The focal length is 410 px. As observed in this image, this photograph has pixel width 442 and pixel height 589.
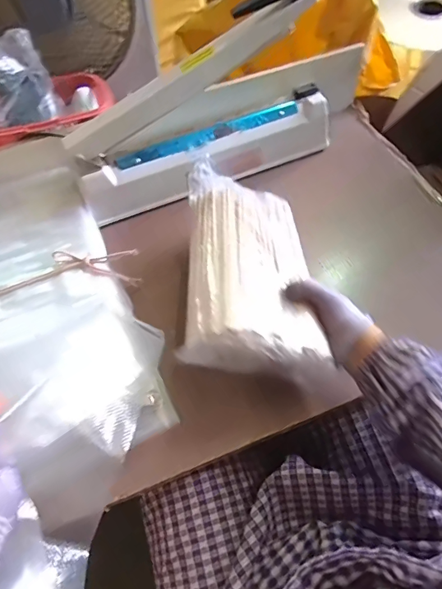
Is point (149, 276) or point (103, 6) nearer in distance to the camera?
point (149, 276)

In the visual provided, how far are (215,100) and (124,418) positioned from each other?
0.499 meters

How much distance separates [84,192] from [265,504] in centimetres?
49.1

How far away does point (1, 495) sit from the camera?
28.8 cm

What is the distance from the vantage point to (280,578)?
406 mm

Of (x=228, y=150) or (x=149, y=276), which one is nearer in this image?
(x=149, y=276)

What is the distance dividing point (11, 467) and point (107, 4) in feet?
2.380

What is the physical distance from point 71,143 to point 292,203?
34.8 cm

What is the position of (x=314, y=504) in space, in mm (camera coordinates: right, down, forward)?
(109, 245, 458)

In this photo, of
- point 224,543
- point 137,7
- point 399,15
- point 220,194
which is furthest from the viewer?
point 399,15

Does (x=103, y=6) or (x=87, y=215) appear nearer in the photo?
(x=87, y=215)

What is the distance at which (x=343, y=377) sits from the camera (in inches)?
17.87

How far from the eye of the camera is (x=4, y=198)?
61.5 centimetres

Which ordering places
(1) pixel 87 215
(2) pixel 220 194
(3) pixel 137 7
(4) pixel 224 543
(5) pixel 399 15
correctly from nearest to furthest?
(4) pixel 224 543 < (2) pixel 220 194 < (1) pixel 87 215 < (3) pixel 137 7 < (5) pixel 399 15

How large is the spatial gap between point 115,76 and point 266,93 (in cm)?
27.4

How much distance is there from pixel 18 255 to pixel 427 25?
3.835 feet

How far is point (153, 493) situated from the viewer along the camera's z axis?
472 millimetres

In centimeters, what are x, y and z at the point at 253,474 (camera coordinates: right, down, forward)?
(4.3, 23.5, 51.5)

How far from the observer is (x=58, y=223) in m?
0.598

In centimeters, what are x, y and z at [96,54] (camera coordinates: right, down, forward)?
(-21.9, -42.0, 74.9)

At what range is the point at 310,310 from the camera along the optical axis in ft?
1.483

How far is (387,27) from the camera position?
1166mm

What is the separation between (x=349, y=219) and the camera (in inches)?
25.42
